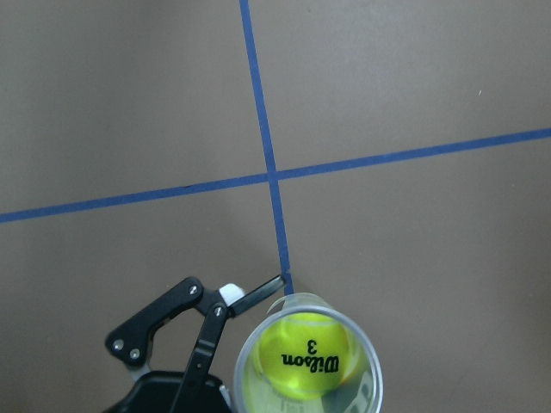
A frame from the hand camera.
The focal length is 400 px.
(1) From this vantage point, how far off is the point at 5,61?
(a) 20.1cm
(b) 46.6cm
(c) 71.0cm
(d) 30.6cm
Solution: (b)
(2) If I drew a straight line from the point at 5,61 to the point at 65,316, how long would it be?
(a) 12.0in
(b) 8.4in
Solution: (a)
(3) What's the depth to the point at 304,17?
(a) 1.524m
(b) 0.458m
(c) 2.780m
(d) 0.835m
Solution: (b)
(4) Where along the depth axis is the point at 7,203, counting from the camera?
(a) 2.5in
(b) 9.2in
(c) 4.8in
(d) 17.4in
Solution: (d)
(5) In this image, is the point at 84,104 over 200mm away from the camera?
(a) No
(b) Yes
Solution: (b)
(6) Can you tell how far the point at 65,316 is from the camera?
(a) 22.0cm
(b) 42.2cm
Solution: (b)
